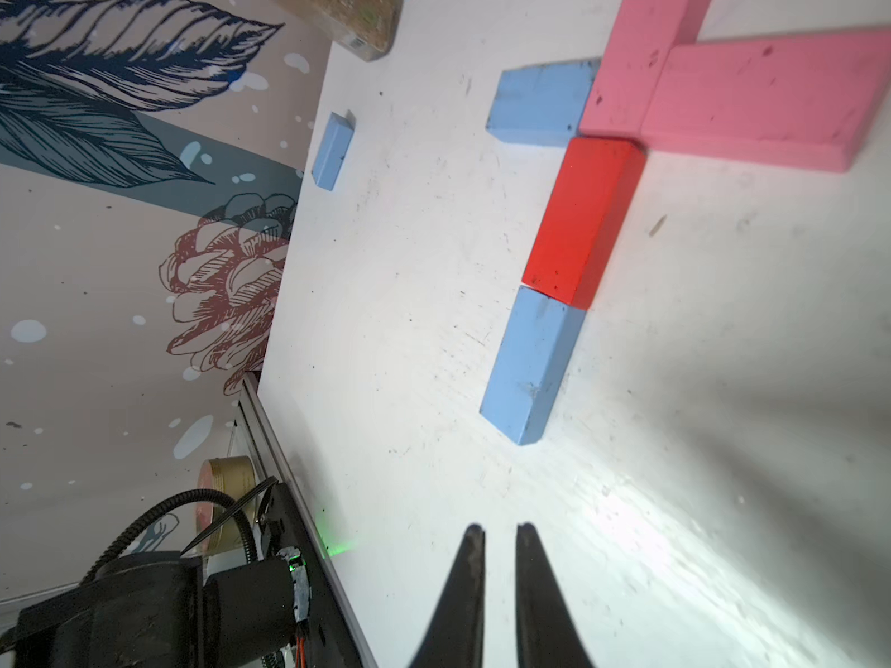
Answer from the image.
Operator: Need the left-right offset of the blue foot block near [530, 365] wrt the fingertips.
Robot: Around 1.3 cm to the right.
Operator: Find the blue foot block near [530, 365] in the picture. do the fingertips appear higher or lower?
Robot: In the picture, the fingertips appear lower than the blue foot block near [530, 365].
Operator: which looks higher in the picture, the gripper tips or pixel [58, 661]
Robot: The gripper tips are higher in the picture.
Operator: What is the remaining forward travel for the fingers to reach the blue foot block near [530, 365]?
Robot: Close to 7.5 cm.
